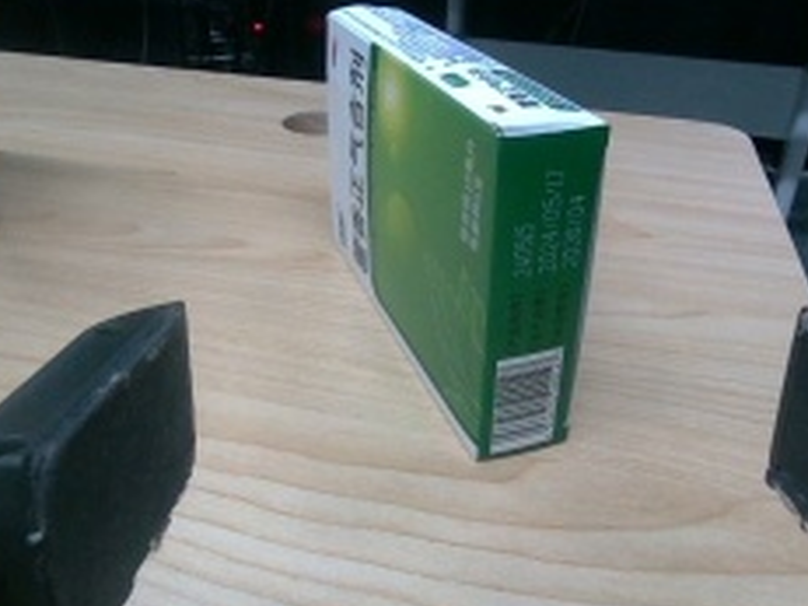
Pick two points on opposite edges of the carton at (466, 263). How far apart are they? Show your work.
Actual size ≈ 10.6 cm
Endpoints: (466, 47), (466, 439)
Size in pixels = 439 - 47 = 392 px
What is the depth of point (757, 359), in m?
0.253
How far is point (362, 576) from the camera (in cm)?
17.2
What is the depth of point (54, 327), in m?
0.256
